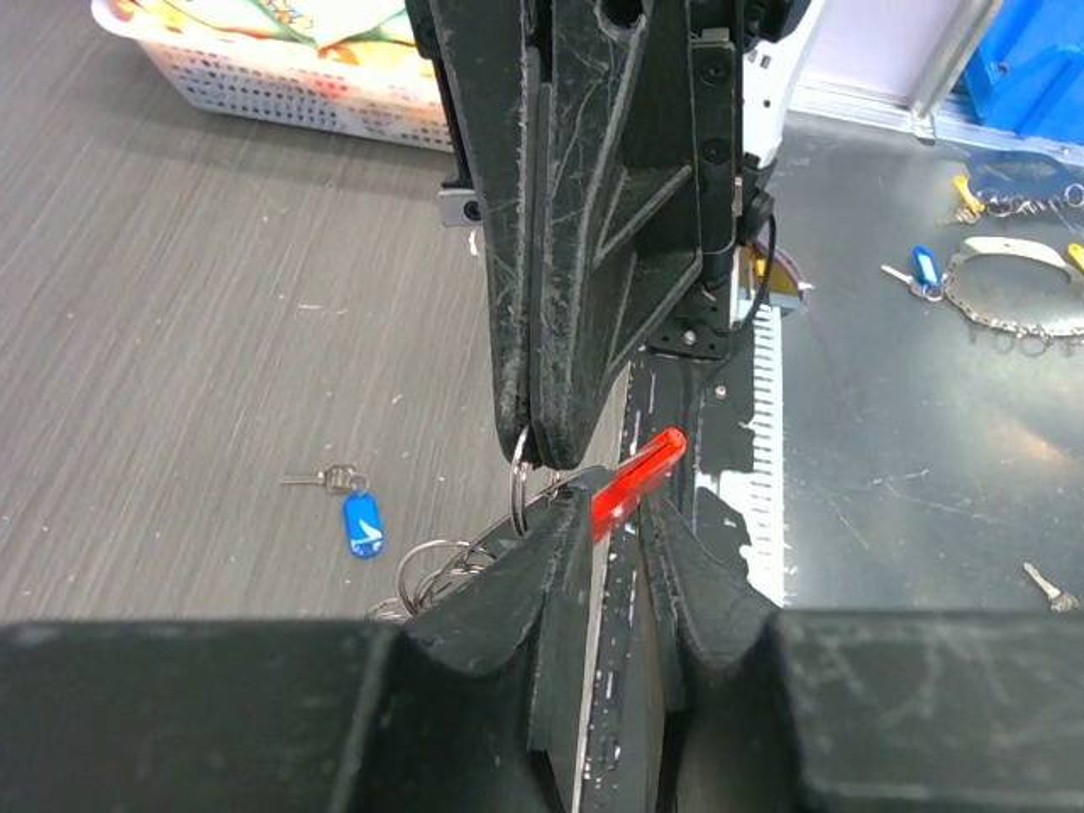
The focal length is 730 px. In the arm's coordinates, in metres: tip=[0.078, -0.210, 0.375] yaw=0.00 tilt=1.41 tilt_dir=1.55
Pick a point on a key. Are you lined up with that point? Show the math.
Key: at (339, 478)
Where the gripper would land, going straight down: (542, 730)
Gap right in the picture: about -0.154 m
Gap up in the picture: about 0.164 m
Picture right, in the arm's axes = (cos(yaw), sin(yaw)) = (cos(0.00), sin(0.00)) = (1.000, 0.000)
Picture up, in the arm's axes = (-sin(yaw), cos(yaw)) = (0.000, 1.000)
Move = gap right * picture right + gap up * picture up = -0.154 * (1.000, 0.000) + 0.164 * (0.000, 1.000) = (-0.154, 0.164) m
Goal = tip + move = (0.078, -0.210) + (-0.154, 0.164) = (-0.076, -0.046) m
Length of the move = sqrt((-0.154)^2 + 0.164^2) = 0.225 m
Lined up (within 0.02 m)? 0.225 >= 0.02, so no
